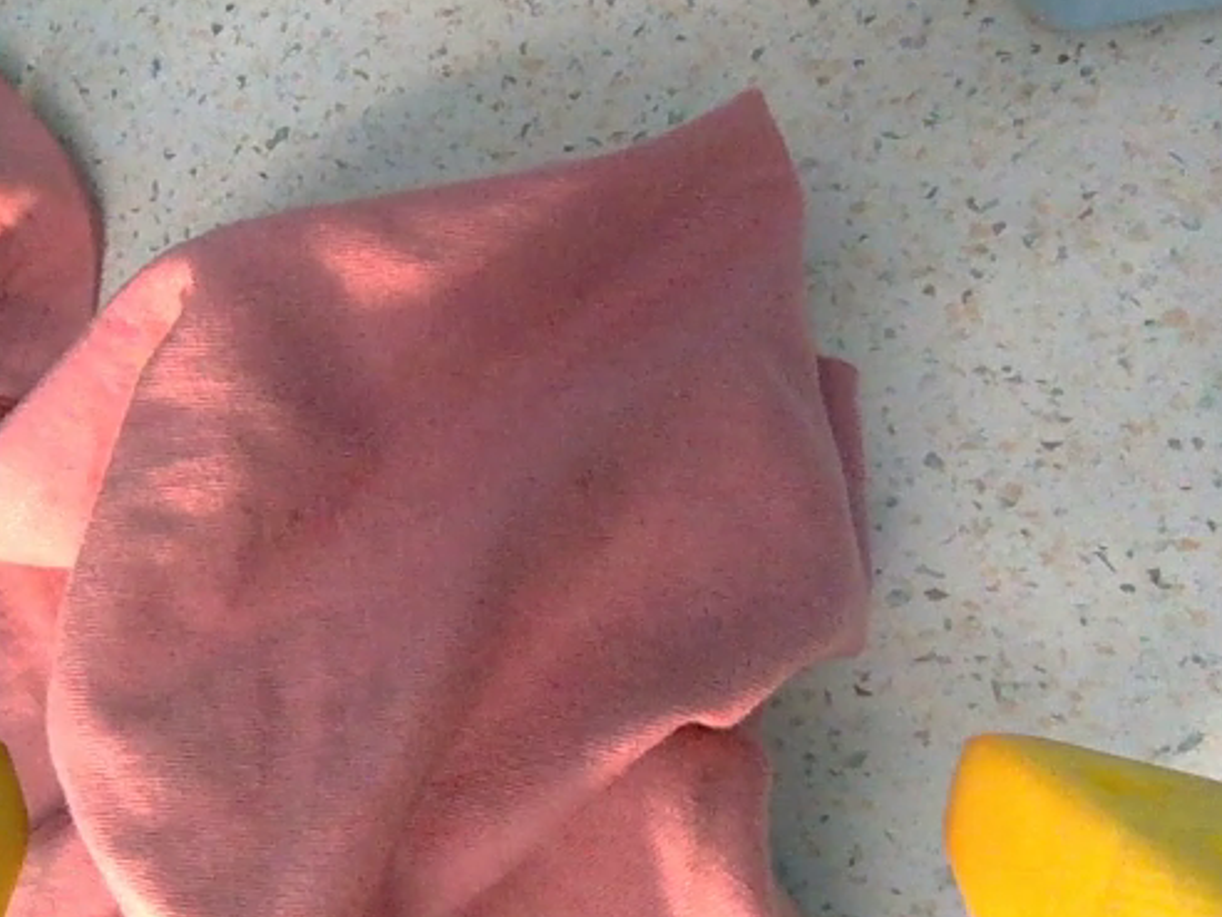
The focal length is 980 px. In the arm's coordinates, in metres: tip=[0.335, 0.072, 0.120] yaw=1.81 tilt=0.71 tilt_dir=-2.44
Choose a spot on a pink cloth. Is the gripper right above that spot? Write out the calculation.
Pink cloth: pixel (373, 577)
Going straight down, the gripper lands at: (618, 713)
Error right in the picture ≈ -0.037 m
Error up in the picture ≈ 0.020 m
Picture right, in the arm's axes = (cos(yaw), sin(yaw)) = (cos(1.81), sin(1.81)) = (-0.237, 0.972)
Picture up, in the arm's axes = (-sin(yaw), cos(yaw)) = (-0.972, -0.237)
Move = error right × picture right + error up × picture up = -0.037 × (-0.237, 0.972) + 0.020 × (-0.972, -0.237) = (-0.011, -0.041) m
Goal = tip + move = (0.335, 0.072) + (-0.011, -0.041) = (0.324, 0.031) m
Length of the move = √((-0.011)² + (-0.041)²) = 0.042 m
Lined up (within 0.02 m)? 0.042 ≥ 0.02, so no
